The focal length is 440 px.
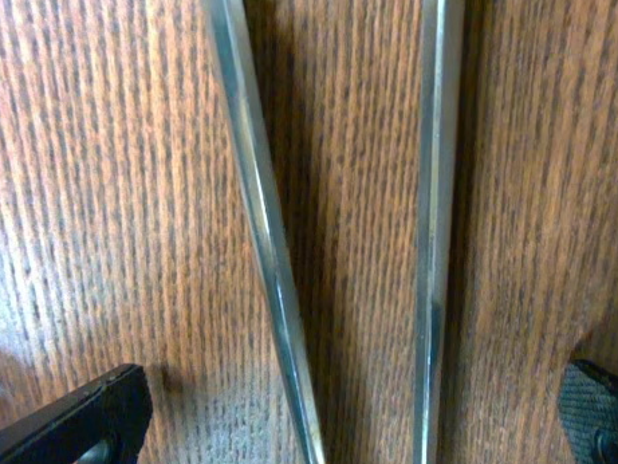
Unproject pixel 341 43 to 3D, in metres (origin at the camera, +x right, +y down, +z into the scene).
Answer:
(0.006, -0.032, 0.074)

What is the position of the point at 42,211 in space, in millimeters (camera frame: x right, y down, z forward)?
(-53, -4, 93)

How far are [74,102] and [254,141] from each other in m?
0.034

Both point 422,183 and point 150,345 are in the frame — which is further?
point 150,345

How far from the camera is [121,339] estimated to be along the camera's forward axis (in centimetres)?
10.2

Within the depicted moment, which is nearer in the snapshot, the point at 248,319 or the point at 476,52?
the point at 476,52

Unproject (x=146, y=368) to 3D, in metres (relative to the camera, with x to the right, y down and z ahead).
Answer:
(-0.036, 0.031, 0.103)

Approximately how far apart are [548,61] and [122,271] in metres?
0.091

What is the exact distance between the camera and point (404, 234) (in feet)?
0.275

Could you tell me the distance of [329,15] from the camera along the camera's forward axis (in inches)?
2.86

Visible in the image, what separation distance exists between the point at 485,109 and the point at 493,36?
1.2cm

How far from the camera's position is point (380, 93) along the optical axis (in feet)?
0.247

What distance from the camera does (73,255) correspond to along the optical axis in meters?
0.096

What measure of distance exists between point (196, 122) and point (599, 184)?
2.98 inches

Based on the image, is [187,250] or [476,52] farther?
[187,250]

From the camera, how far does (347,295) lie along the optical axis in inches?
3.53

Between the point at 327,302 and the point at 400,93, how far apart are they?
4.4cm

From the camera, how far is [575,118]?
0.236 feet

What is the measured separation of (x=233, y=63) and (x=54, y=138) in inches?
1.54

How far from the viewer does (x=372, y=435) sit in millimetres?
102

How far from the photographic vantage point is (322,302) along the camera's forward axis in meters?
0.091
